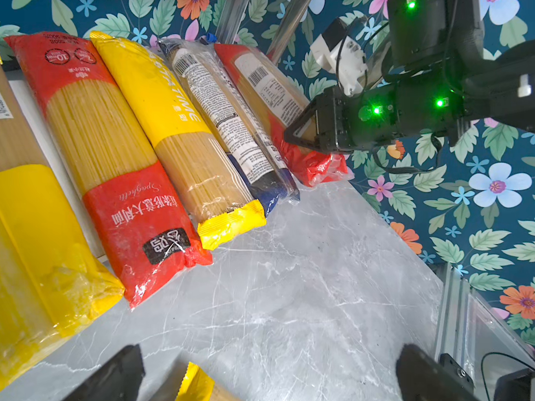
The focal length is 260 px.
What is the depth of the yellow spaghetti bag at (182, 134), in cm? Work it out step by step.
Actual size ~ 25.1 cm
Endpoints: (132, 41), (237, 234)
Apparent size = sqrt((237 - 132)**2 + (234 - 41)**2) = 220 px
Distance from the camera = focal length * actual size / apparent size = 260 * 25.1 / 220 = 29.7 cm
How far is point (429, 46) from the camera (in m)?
0.23
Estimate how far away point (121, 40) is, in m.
0.31
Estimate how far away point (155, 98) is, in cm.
29.5
